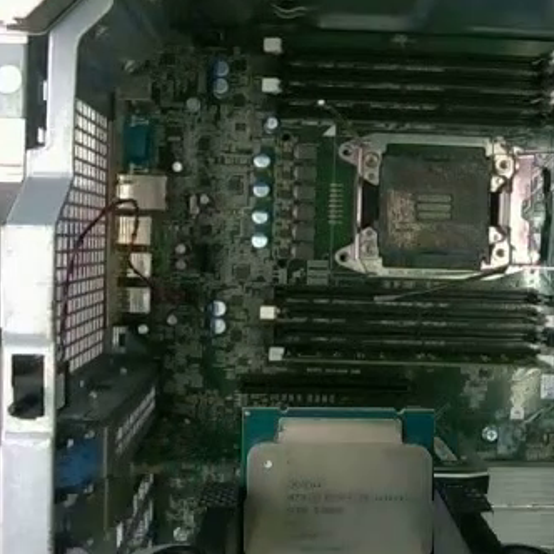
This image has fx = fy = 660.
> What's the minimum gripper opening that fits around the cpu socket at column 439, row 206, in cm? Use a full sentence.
The cpu socket at column 439, row 206 is roughly 8.9 centimeters across.
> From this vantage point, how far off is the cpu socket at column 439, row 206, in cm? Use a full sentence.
From the viewpoint of this photo, the cpu socket at column 439, row 206 is 35.2 centimeters away.
